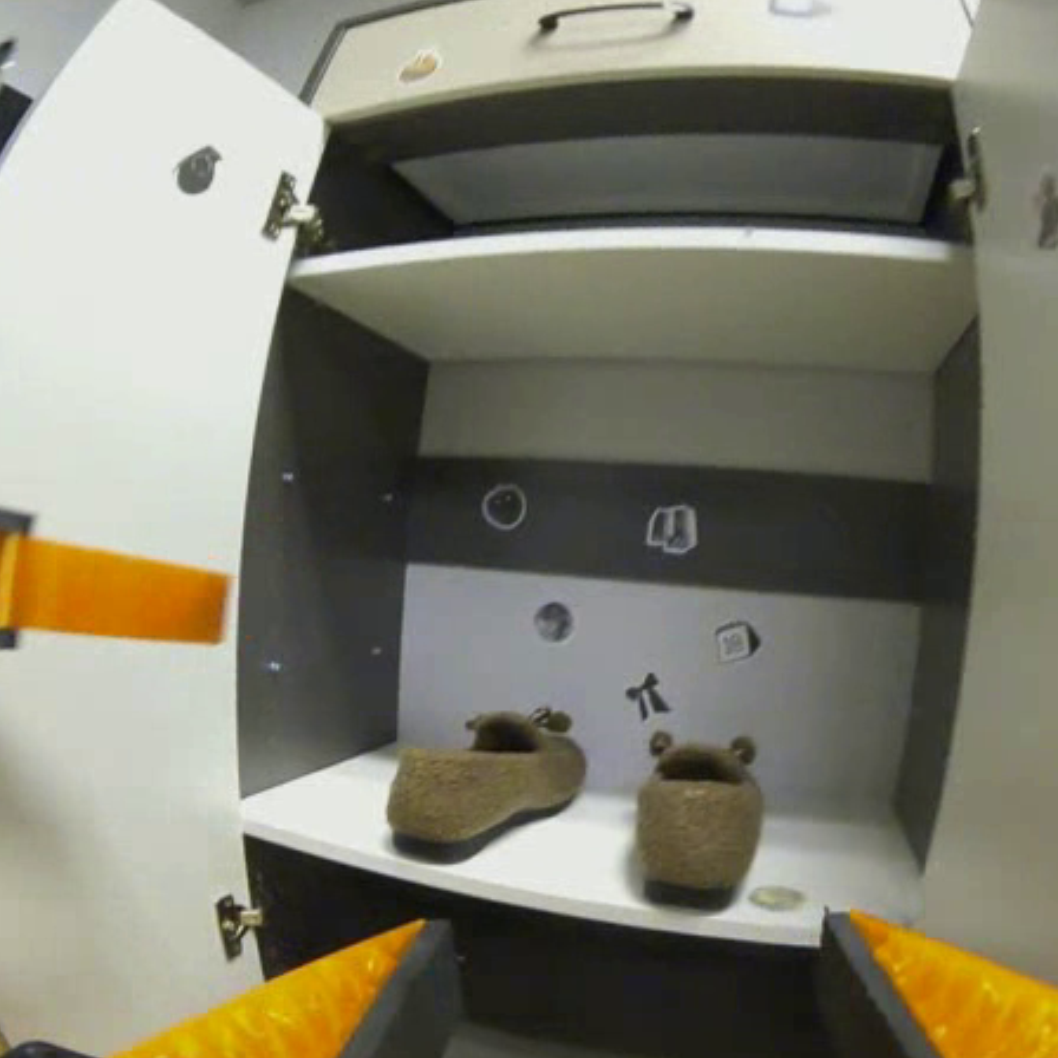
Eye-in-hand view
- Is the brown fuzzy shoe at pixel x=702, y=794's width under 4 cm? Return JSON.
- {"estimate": false}
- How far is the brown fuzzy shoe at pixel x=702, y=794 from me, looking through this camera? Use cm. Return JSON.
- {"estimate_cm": 40.4}
